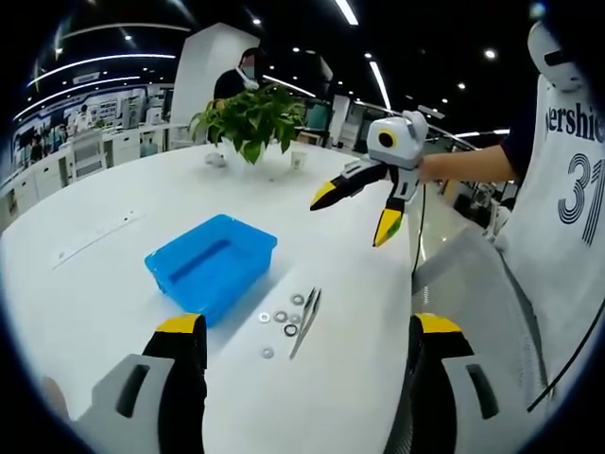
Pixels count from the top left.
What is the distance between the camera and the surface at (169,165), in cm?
Approximately 65.5 cm.
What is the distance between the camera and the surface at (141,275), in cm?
Approximately 22.5 cm.
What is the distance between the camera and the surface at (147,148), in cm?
Approximately 251.4 cm.
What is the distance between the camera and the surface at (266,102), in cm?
Approximately 56.8 cm.
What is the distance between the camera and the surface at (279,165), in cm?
Approximately 85.9 cm.
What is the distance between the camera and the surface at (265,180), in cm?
Approximately 66.6 cm.
